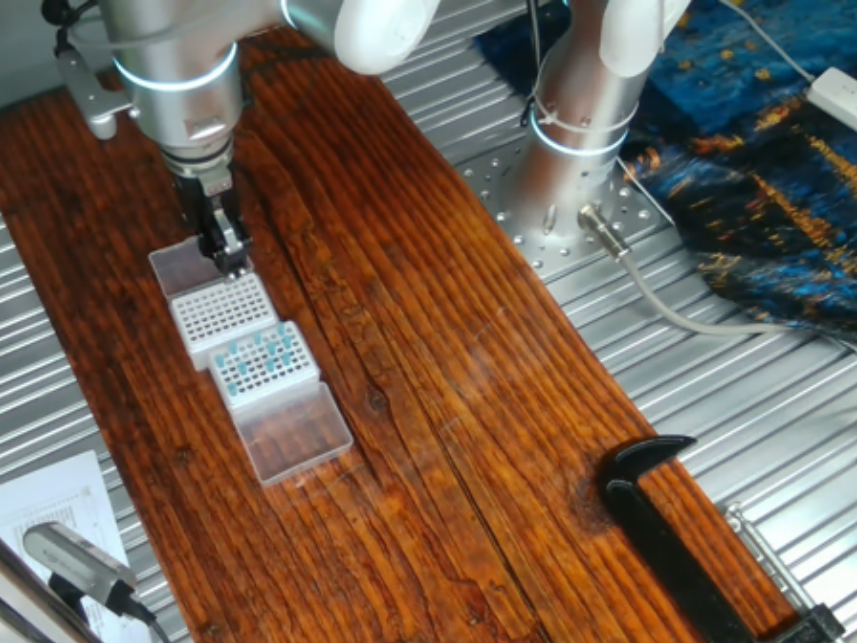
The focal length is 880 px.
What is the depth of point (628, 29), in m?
0.925
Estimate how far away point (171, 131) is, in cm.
75.3
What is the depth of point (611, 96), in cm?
102.7
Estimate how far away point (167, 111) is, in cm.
73.2
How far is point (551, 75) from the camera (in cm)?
105.0
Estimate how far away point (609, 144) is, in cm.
110.7
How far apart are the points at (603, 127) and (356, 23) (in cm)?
52.0
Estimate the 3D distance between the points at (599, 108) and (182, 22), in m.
0.564
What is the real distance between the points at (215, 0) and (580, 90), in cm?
51.8
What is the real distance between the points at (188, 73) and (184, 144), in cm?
8.1
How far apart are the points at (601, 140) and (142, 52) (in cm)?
62.1
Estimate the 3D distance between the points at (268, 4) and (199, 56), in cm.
6.7
